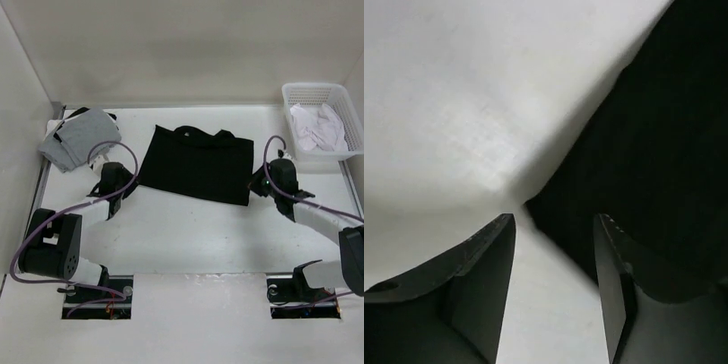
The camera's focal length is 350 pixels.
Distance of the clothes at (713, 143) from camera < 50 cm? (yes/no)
Yes
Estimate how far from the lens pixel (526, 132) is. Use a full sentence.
In camera coordinates, pixel (526, 132) has a depth of 18.3 cm.
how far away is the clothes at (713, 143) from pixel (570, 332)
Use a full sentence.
The clothes at (713, 143) lies at a distance from pixel (570, 332) of about 17.3 cm.
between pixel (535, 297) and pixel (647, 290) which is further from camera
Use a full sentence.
Comparing pixel (535, 297) with pixel (647, 290), the object at greater depth is pixel (535, 297).
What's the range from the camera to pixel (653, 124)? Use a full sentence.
Pixel (653, 124) is at a depth of 22.6 cm.
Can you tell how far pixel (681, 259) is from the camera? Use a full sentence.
The distance from the camera to pixel (681, 259) is 25.7 cm.
